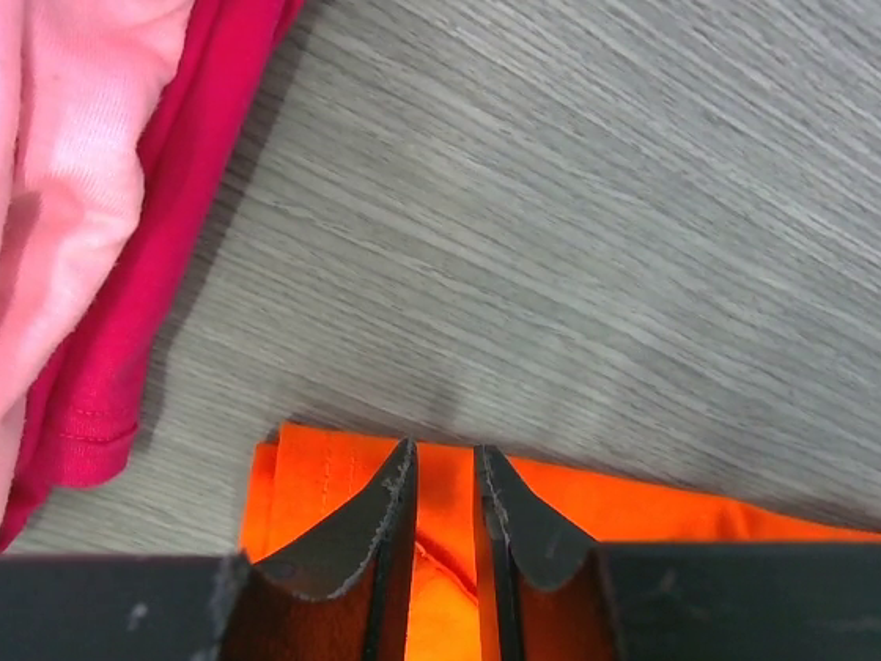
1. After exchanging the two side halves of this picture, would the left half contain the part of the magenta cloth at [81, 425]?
No
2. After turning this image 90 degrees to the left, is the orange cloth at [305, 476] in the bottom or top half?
Bottom
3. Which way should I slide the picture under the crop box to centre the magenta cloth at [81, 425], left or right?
Right
